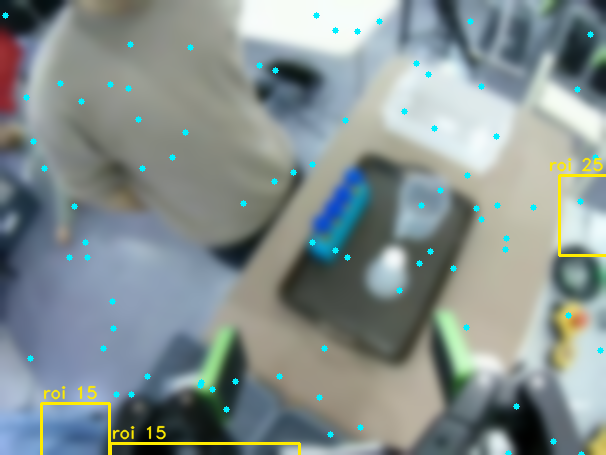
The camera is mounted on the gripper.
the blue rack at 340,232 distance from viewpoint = 67.2 centimetres
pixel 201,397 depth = 9.3 centimetres
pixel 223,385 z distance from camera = 11.3 centimetres
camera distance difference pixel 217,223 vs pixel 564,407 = 68.7 centimetres
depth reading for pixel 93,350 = 162.6 centimetres
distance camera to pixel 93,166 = 48.1 centimetres
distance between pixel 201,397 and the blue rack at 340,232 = 59.0 centimetres
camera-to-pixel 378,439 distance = 56.2 centimetres
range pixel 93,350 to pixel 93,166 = 163.2 centimetres
